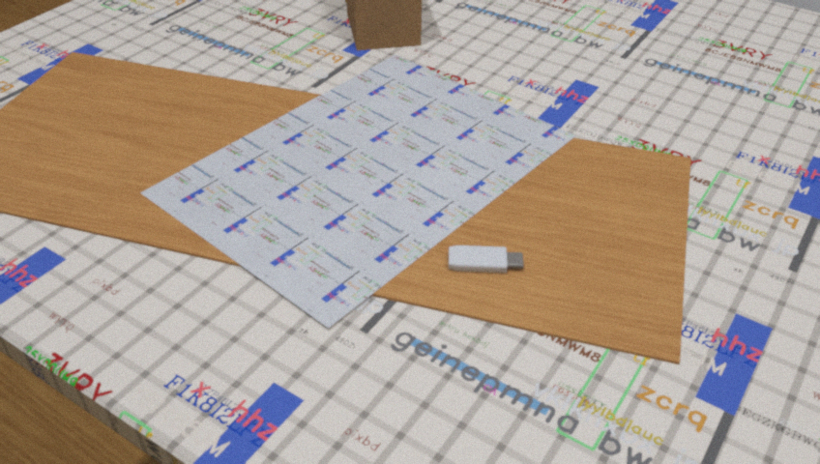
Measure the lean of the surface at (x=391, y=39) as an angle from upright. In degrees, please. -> 0
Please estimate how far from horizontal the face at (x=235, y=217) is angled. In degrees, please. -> 0
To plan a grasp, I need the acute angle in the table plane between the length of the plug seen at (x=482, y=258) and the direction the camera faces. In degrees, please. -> 88
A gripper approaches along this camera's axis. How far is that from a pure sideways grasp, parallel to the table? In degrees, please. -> 41
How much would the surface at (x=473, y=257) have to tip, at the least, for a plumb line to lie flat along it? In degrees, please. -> 90
